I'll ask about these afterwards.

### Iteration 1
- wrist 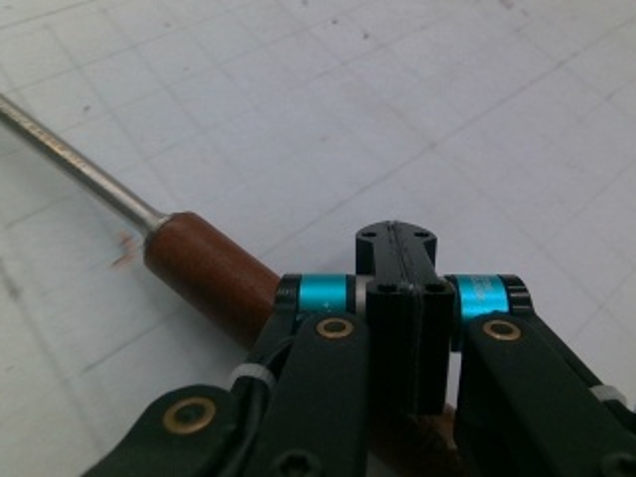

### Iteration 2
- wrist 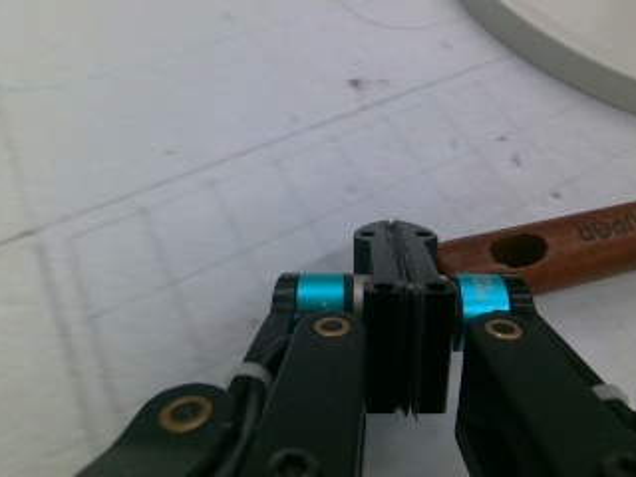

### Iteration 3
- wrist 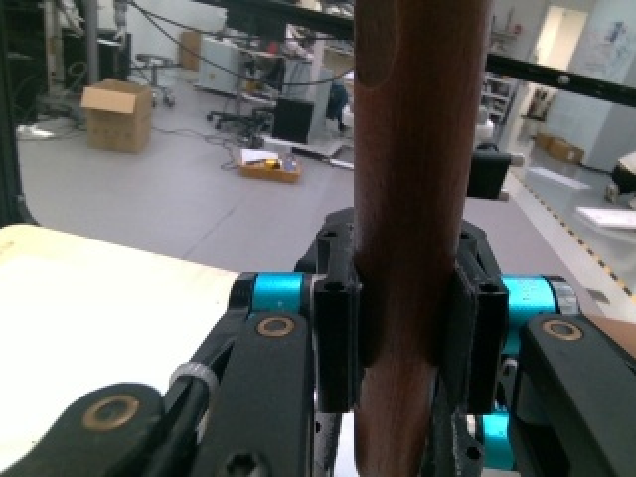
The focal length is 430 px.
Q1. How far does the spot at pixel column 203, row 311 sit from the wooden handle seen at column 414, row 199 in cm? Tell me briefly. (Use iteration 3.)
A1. 49 centimetres

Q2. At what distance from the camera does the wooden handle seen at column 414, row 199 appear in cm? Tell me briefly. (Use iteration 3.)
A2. Roughly 8 centimetres.

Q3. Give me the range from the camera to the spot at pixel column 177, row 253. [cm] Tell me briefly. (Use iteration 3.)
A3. 194 centimetres, roughly.

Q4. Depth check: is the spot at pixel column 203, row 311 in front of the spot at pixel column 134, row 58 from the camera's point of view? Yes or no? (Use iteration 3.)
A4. Yes

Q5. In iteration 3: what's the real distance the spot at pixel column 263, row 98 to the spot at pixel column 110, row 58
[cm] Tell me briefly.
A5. 131 centimetres

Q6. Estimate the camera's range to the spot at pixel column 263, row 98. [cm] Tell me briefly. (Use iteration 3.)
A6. 422 centimetres from the camera.

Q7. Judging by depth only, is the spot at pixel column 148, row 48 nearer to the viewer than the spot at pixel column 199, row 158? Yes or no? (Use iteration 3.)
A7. No

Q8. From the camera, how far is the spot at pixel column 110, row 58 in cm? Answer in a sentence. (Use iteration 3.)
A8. The spot at pixel column 110, row 58 sits about 365 centimetres away.

